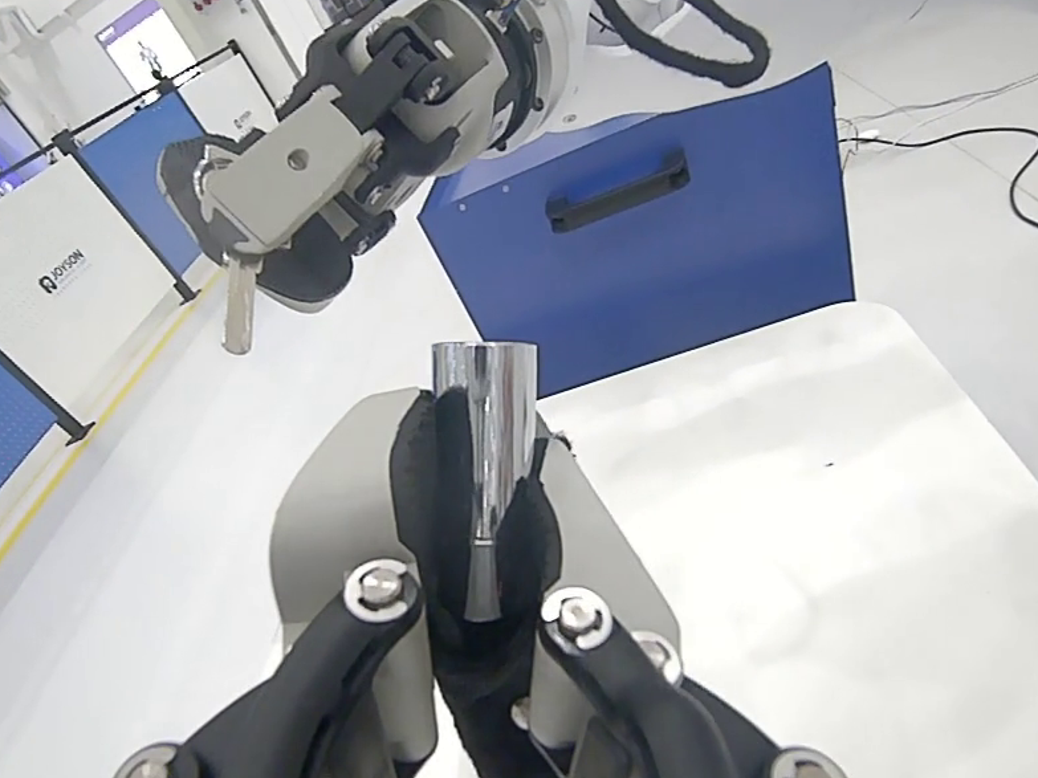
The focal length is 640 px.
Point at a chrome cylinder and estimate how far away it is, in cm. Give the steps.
Location: (485, 410)
Edges: (485, 342), (485, 620)
Size in pixels = 620 - 342 = 278 px
Physical size ≈ 5.1 cm
Distance from the camera = focal length * physical size / size in pixels = 640 * 5.1 / 278 = 11.7 cm
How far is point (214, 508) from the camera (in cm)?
212.4
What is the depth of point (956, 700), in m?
0.340
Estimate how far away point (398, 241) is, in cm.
330.8
